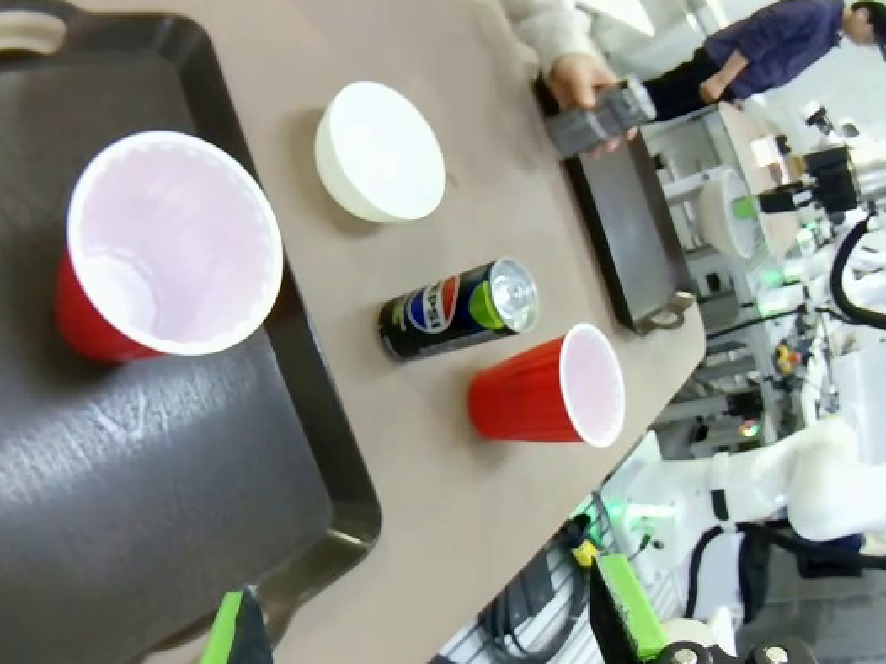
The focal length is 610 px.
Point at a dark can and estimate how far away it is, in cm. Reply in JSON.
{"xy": [460, 307], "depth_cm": 40.8}
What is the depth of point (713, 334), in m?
2.320
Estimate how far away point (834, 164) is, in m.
0.581
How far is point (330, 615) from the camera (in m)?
0.401
